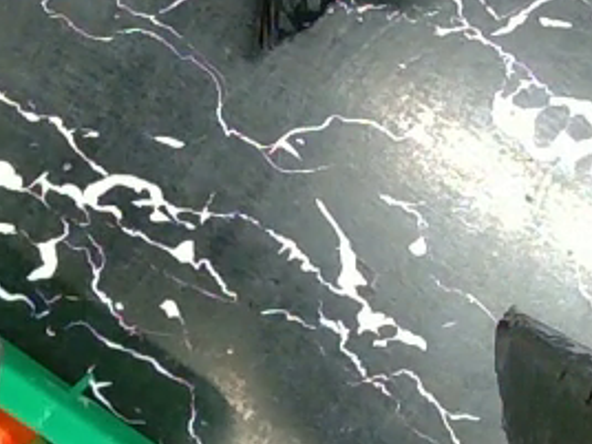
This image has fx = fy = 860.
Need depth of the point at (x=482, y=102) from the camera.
30.6 centimetres
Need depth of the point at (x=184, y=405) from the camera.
31.0 centimetres
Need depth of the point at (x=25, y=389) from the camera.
24.7 centimetres
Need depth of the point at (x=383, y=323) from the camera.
30.9 centimetres
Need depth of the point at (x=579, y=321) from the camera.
31.0 centimetres
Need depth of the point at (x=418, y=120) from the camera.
30.6 centimetres
